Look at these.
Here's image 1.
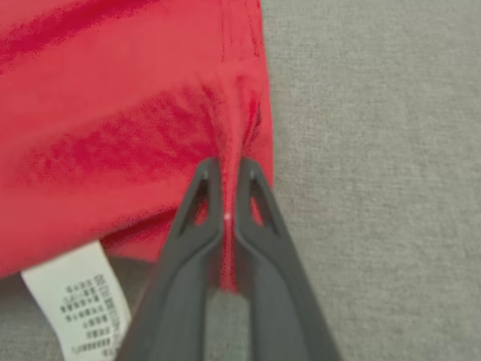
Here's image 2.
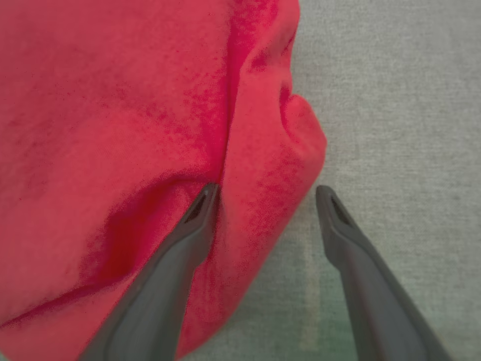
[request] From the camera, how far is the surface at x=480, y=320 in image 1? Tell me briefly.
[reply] About 14.4 centimeters.
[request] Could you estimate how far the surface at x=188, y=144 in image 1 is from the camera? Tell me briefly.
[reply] It's about 14.7 centimeters away.
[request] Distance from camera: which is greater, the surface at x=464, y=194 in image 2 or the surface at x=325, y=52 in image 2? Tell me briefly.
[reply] It's the surface at x=325, y=52 in image 2.
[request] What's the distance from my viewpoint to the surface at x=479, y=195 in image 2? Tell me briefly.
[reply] Approximately 9.9 centimeters.
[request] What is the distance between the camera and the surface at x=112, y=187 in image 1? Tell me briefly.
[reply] Somewhere near 14.5 centimeters.
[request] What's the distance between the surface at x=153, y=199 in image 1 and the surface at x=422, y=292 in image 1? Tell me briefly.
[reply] 9.7 centimeters or so.
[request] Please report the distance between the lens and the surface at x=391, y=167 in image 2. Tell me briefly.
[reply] Estimated at 11.1 centimeters.
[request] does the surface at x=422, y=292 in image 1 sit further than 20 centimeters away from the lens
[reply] No.
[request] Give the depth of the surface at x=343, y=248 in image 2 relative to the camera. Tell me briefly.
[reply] It's roughly 7.5 centimeters from the lens.
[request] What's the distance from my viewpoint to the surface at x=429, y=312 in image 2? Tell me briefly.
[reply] Roughly 9.1 centimeters from the viewpoint.
